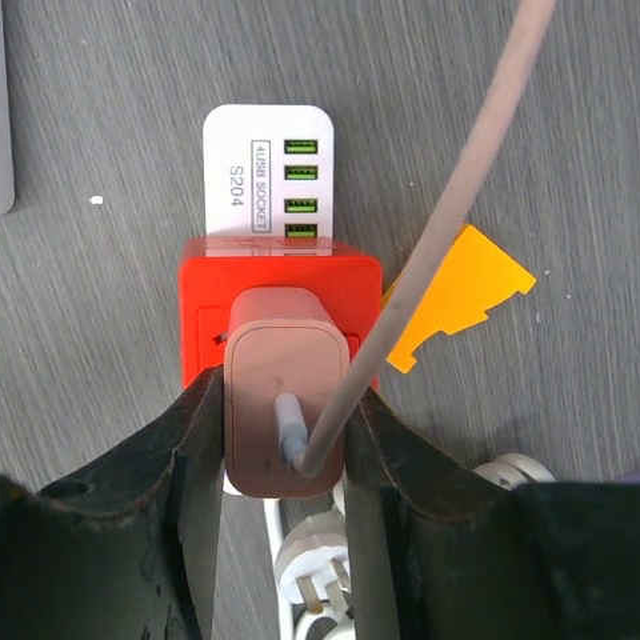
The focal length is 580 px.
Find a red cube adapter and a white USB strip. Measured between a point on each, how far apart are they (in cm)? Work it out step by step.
Red cube adapter: pixel (308, 280), depth: about 16.5 cm
White USB strip: pixel (268, 140), depth: about 21.3 cm
Difference in the image plane: about 5.7 cm
Depth difference = 21.3 - 16.5 = 4.8 cm
Distance = sqrt(difference in the image plane^2 + depth difference^2) = sqrt(5.7^2 + 4.8^2) = 7.5 cm
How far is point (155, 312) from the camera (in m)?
0.256
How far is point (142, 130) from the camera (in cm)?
23.7
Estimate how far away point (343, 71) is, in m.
0.238
